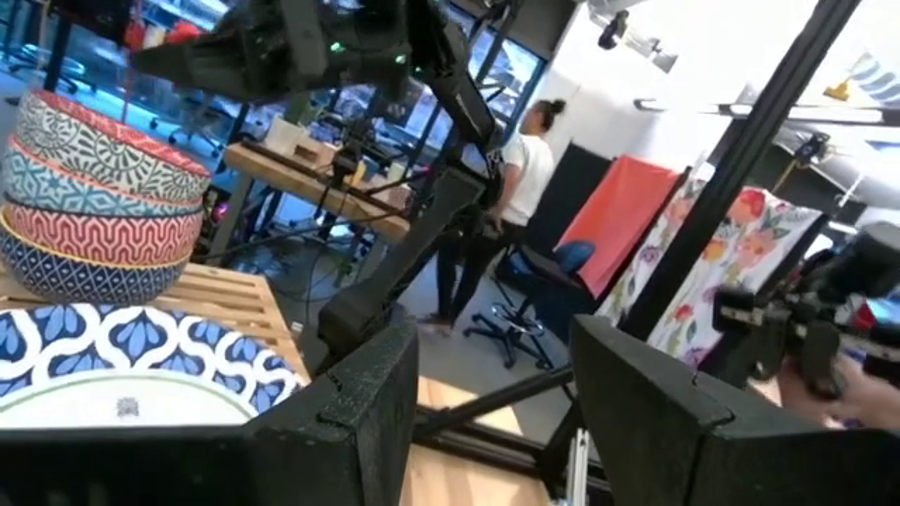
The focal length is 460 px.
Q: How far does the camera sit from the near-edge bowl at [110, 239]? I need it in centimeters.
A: That's 31.8cm.
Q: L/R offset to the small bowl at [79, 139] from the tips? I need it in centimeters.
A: Estimate: 26.1cm to the left.
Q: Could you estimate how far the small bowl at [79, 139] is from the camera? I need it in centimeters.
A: Depth: 29.9cm.
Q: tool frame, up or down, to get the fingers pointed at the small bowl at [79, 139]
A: Move the gripper up.
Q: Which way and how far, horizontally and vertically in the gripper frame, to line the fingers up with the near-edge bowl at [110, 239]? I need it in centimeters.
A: Shift 25.5cm to the left and 4.1cm down.
